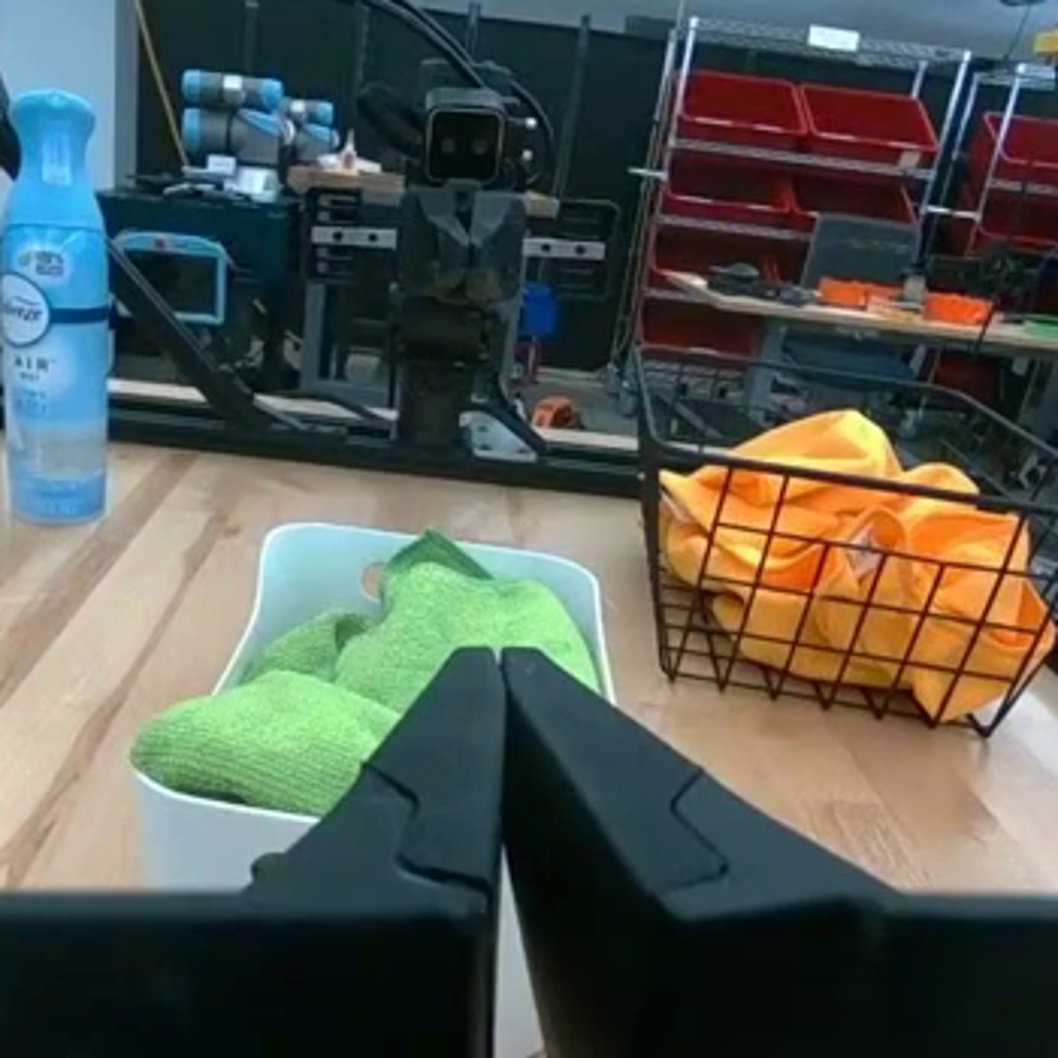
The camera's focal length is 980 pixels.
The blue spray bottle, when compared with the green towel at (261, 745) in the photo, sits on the left.
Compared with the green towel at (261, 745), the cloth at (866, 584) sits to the right in the photo.
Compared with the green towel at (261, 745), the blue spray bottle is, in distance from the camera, farther.
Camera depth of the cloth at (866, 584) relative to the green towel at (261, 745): farther.
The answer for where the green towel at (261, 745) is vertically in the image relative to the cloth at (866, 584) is down.
